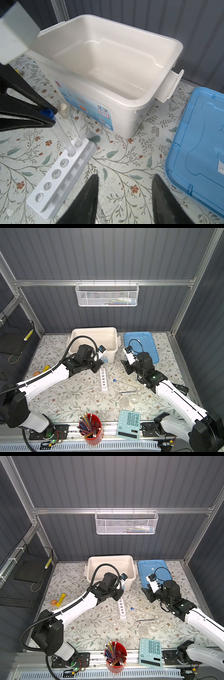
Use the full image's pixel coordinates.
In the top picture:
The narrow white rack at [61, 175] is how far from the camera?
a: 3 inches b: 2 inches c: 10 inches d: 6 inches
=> c
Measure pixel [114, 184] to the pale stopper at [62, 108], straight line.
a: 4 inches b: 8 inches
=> b
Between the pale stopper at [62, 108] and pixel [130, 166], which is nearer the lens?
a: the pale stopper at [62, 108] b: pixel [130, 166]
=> a
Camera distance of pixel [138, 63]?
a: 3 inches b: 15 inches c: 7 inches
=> b
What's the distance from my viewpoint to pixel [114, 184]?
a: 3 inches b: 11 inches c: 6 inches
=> b
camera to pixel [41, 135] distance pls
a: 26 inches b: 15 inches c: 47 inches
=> b
